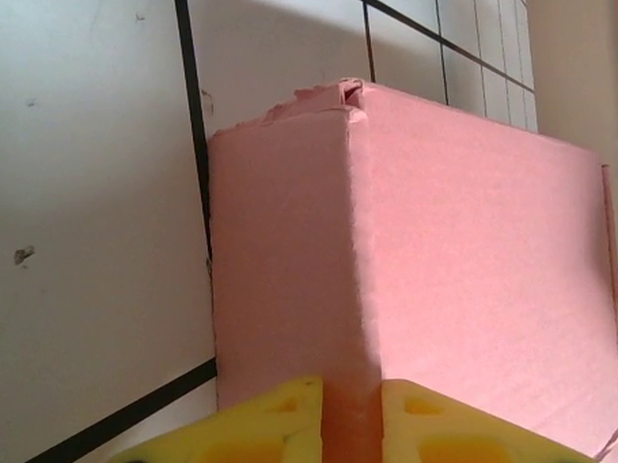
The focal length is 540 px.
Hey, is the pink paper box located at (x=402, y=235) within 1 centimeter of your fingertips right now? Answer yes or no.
no
